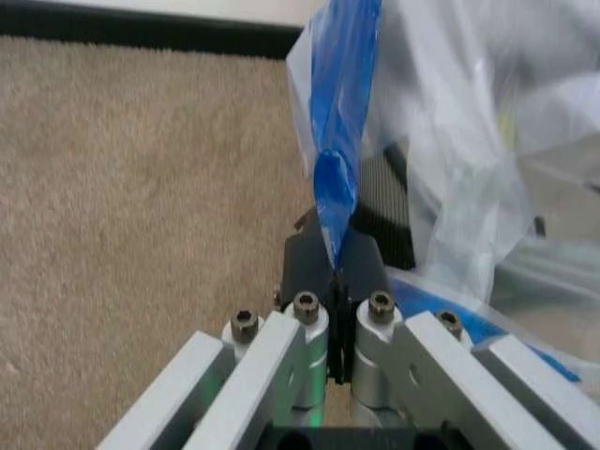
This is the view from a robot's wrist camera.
Input: Pixel (318, 305) — depth?
Output: roughly 9.2 centimetres
Input: Pixel (136, 421) closer than 9.2 centimetres to the lens?
Output: yes
Input: How far back from the lens is pixel (369, 393)?
Output: roughly 9.2 centimetres
